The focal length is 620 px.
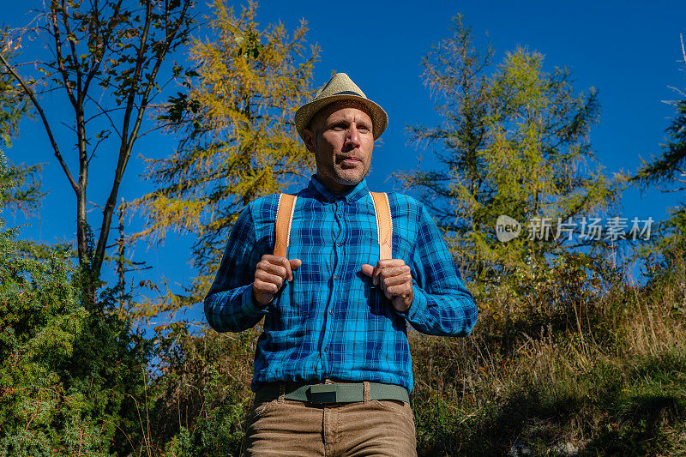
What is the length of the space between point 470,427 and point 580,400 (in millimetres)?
988

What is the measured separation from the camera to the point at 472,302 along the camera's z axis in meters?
2.70

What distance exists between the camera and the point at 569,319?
7820 mm

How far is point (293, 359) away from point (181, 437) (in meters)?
2.73

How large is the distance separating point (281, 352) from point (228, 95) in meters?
13.9

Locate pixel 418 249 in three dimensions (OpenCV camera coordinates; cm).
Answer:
(34, 9, 280)

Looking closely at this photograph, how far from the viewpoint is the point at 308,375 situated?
231cm

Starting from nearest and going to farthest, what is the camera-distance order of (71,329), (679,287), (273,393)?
(273,393)
(71,329)
(679,287)

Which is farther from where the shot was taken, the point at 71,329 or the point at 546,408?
the point at 546,408

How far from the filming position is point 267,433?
7.68 feet

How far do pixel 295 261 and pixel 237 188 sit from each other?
38.9ft

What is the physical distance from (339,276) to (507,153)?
15.3 meters

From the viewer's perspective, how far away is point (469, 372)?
675 cm

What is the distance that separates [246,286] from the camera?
2.58m

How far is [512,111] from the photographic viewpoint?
1856 centimetres

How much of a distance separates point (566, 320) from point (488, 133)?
11.1 meters

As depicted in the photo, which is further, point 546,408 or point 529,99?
point 529,99

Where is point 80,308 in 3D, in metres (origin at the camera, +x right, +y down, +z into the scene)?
(-1.90, 0.58, 4.49)

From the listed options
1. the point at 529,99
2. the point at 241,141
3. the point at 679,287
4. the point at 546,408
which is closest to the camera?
the point at 546,408

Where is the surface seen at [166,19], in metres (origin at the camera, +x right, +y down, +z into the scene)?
(-1.61, -1.91, 5.67)

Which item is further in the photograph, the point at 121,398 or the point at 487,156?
the point at 487,156

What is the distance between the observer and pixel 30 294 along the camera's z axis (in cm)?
427

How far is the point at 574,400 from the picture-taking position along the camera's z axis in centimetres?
545
